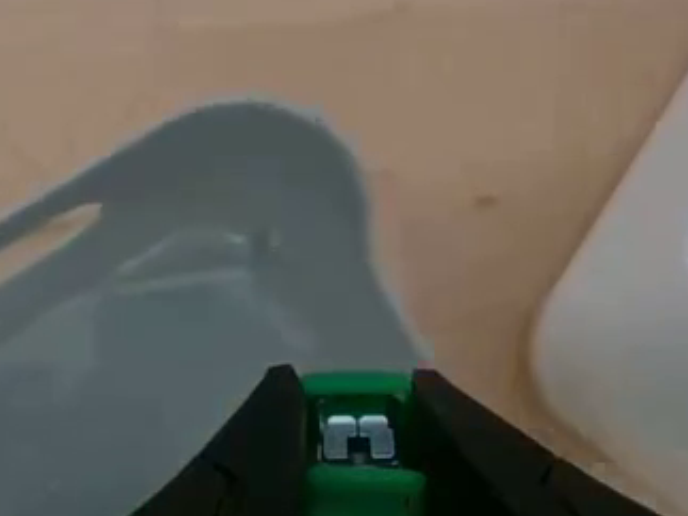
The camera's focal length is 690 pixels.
the point at (64,169) compared to the green stapler seen at (356,504), nearer - The green stapler seen at (356,504)
true distance the point at (363,265) to the green stapler seen at (356,504) - 123 millimetres
d(the point at (105,75), the point at (324,3)) - 70 millimetres
Distance (the point at (64,169), the point at (390,178)) - 95 millimetres
the point at (665,282) z-depth - 160 millimetres
point-to-point distance the point at (665,282)–the point at (30,273) - 156 millimetres
